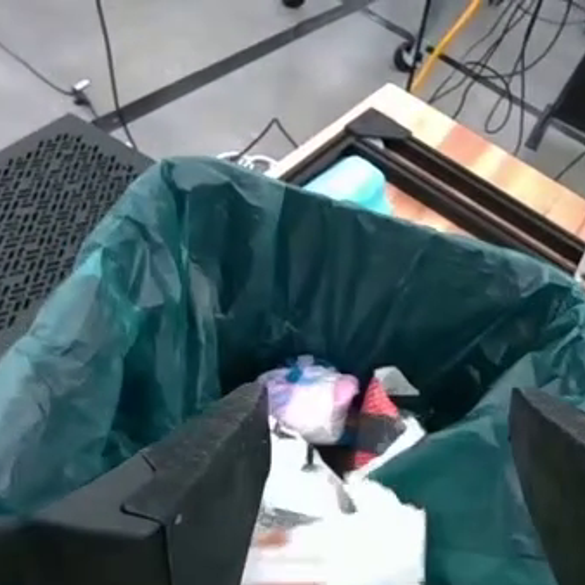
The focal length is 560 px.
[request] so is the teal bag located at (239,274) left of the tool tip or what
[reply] Yes
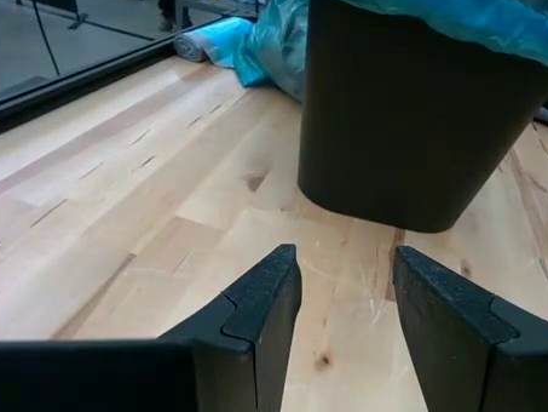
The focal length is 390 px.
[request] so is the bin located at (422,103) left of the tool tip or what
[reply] No
